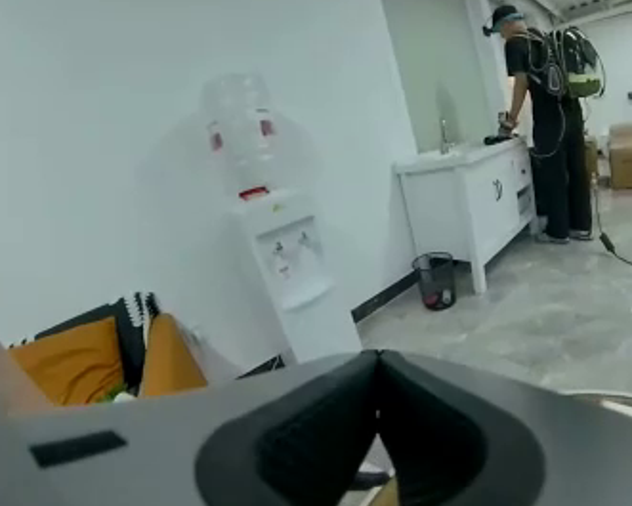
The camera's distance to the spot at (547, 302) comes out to 1.25 meters.
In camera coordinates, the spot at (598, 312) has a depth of 1.00 meters.
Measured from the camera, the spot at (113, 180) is 1.13 meters away.
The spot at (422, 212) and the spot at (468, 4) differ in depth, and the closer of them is the spot at (422, 212).
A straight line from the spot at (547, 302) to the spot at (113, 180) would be 2.16 meters long.
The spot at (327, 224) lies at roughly 1.60 meters from the camera.
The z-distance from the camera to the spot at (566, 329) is 1.03 meters.
